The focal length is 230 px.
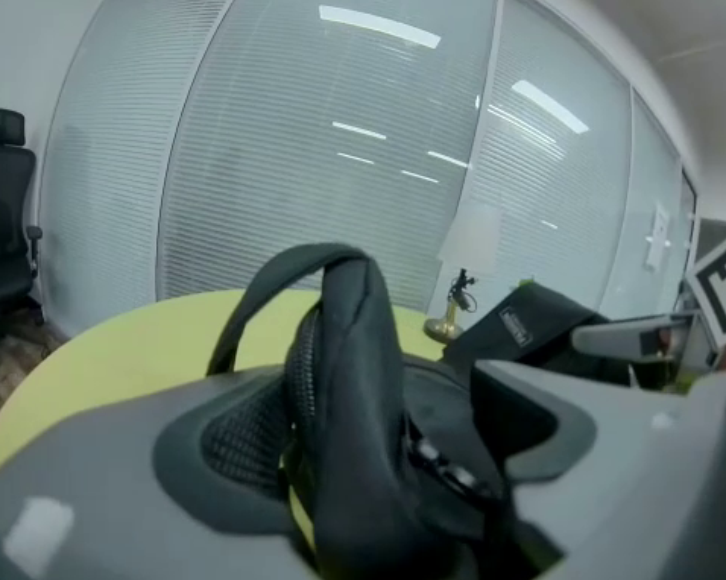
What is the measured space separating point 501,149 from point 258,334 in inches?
39.47

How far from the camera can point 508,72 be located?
0.573 metres

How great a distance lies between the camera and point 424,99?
0.615m

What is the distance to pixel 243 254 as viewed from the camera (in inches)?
29.51

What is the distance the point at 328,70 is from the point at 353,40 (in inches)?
6.36

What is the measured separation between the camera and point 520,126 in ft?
2.149

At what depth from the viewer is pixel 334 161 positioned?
0.674m

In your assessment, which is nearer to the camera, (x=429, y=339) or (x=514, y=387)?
(x=514, y=387)

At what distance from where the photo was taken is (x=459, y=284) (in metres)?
0.589

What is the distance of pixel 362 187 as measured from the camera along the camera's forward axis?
0.707m

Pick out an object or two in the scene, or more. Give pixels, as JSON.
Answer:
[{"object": "strap", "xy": [345, 378]}]

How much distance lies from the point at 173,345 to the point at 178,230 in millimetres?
592

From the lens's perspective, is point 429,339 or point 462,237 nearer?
point 462,237

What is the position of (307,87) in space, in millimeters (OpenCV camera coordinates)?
(-201, -671, 581)

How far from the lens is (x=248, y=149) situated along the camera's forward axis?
25.10 inches

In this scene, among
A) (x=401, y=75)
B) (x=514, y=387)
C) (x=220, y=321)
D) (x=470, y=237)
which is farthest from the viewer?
(x=401, y=75)

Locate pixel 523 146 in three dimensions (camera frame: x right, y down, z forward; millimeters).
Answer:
(649, -561, 683)

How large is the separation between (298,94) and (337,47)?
0.235 meters
